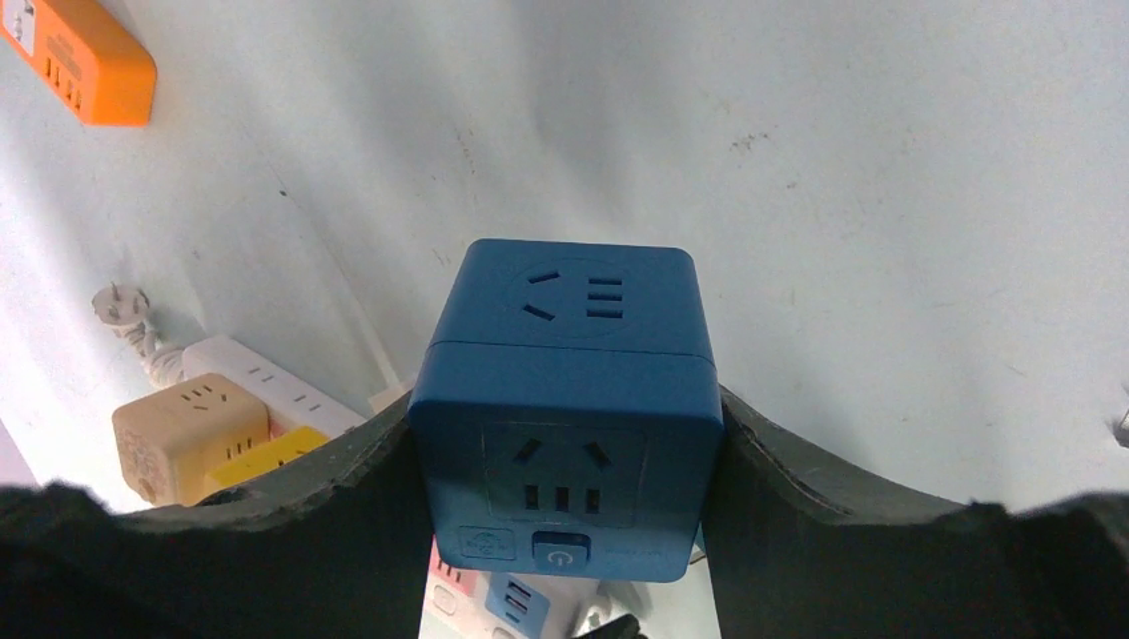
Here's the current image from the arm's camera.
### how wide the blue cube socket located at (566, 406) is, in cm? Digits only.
5.7

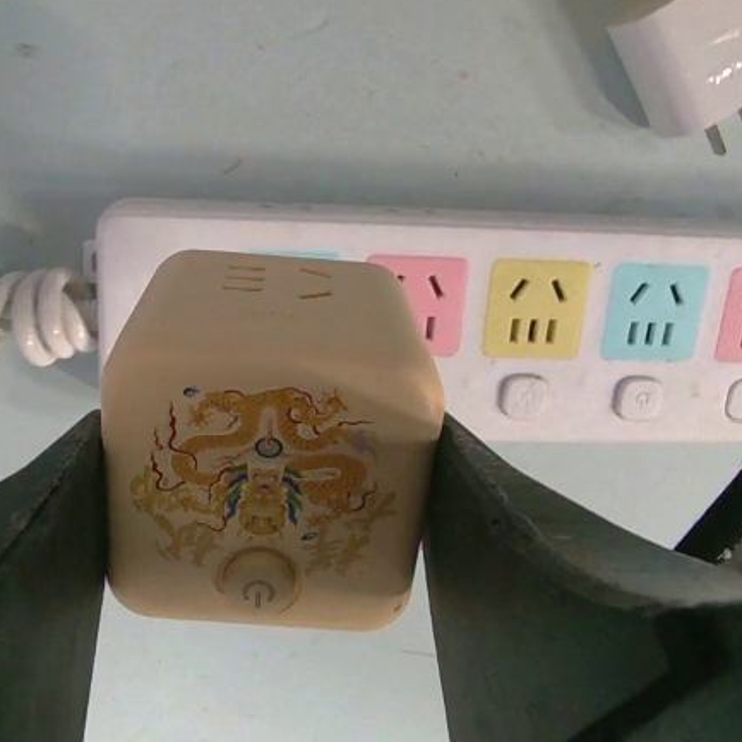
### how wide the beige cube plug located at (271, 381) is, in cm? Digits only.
5.4

